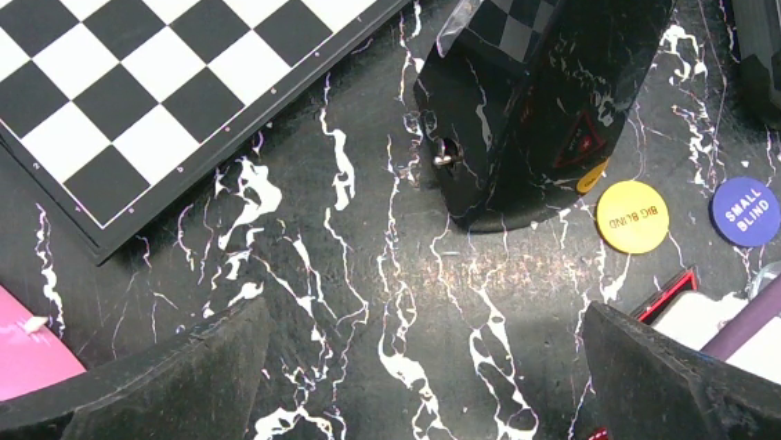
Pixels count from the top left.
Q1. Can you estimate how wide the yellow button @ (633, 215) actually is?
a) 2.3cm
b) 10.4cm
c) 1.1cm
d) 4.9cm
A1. d)

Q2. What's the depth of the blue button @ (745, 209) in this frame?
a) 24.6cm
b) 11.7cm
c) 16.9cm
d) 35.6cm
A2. d)

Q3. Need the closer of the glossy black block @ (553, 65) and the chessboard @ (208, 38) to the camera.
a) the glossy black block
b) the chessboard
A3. a)

